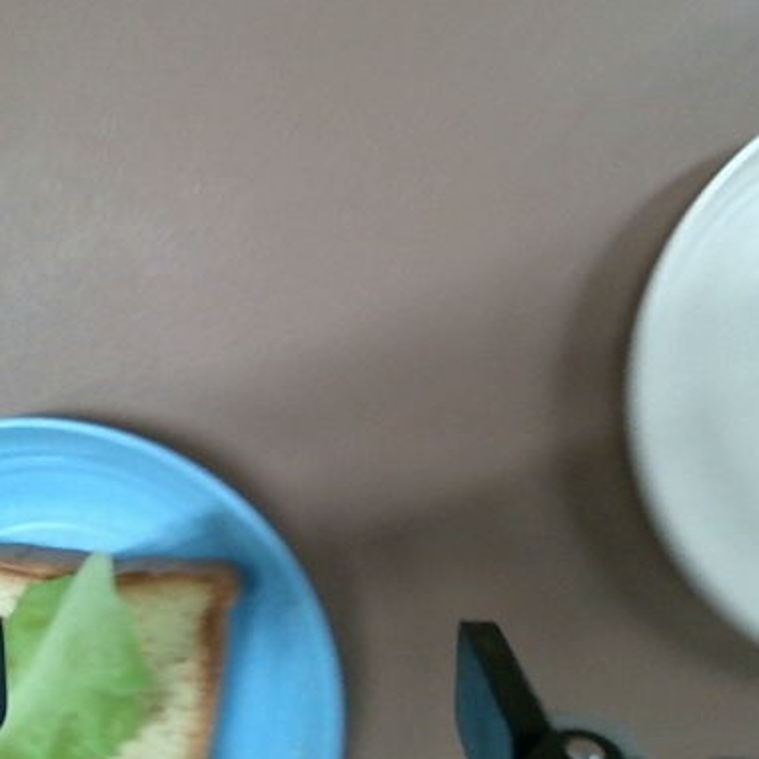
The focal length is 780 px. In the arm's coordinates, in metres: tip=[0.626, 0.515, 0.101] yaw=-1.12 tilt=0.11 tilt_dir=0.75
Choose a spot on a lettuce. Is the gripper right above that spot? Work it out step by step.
Lettuce: at (24, 682)
Going straight down, the gripper lands at: (263, 538)
Gap right in the image ≈ -0.068 m
Gap up in the image ≈ -0.034 m
Image right, in the arm's axes = (cos(yaw), sin(yaw)) = (cos(-1.12), sin(-1.12)) = (0.436, -0.900)
Image up, in the arm's axes = (-sin(yaw), cos(yaw)) = (0.900, 0.436)
Move = gap right · image right + gap up · image up = -0.068 · (0.436, -0.900) + (-0.034) · (0.900, 0.436) = (-0.060, 0.046) m
Target = tip + move = (0.626, 0.515) + (-0.060, 0.046) = (0.566, 0.561) m
Distance to move = √((-0.060)² + 0.046²) = 0.076 m
Lined up (within 0.02 m)? 0.076 ≥ 0.02, so no
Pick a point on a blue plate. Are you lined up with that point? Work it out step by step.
Blue plate: at (264, 616)
Going straight down, the gripper lands at: (263, 538)
Gap right in the image ≈ -0.001 m
Gap up in the image ≈ -0.026 m
Image right, in the arm's axes = (cos(yaw), sin(yaw)) = (cos(-1.12), sin(-1.12)) = (0.436, -0.900)
Image up, in the arm's axes = (-sin(yaw), cos(yaw)) = (0.900, 0.436)
Move = gap right · image right + gap up · image up = -0.001 · (0.436, -0.900) + (-0.026) · (0.900, 0.436) = (-0.024, -0.010) m
Target = tip + move = (0.626, 0.515) + (-0.024, -0.010) = (0.602, 0.505) m
Distance to move = √((-0.024)² + (-0.010)²) = 0.026 m
Lined up (within 0.02 m)? 0.026 ≥ 0.02, so no
